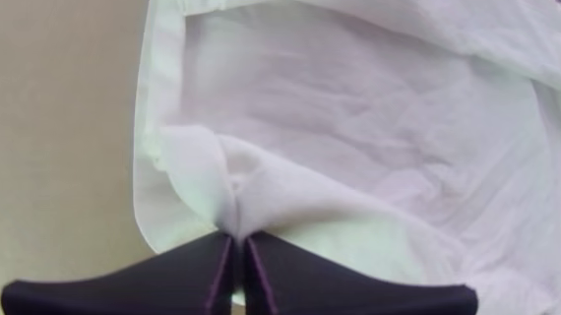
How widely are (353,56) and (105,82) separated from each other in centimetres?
14.8

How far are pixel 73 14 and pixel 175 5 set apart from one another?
0.198 ft

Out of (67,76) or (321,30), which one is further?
(321,30)

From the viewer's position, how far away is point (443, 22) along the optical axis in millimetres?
215

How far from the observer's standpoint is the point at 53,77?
14.8 centimetres

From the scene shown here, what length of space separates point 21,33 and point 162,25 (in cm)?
8.6

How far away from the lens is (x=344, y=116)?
20.0cm

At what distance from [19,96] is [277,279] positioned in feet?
0.56

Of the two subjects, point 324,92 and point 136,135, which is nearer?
point 136,135

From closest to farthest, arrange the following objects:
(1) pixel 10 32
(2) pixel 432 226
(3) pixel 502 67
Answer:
(1) pixel 10 32 → (2) pixel 432 226 → (3) pixel 502 67

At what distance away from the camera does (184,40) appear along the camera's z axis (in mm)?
168

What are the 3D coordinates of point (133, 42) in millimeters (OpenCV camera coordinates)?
(-78, -62, 163)

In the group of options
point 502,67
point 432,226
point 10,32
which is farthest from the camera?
point 502,67

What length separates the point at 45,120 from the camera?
0.480 feet

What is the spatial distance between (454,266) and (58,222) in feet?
0.83

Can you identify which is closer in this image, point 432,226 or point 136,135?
point 136,135

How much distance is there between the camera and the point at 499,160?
0.825 ft

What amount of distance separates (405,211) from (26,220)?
22.2 cm

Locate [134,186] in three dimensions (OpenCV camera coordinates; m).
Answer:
(-0.074, 0.015, 0.161)

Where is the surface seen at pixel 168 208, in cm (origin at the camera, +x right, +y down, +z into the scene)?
(-5.5, 2.6, 16.2)

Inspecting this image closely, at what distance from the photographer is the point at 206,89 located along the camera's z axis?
0.572ft

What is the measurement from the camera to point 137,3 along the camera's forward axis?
0.539 feet

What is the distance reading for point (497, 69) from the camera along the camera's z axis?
25.8 centimetres
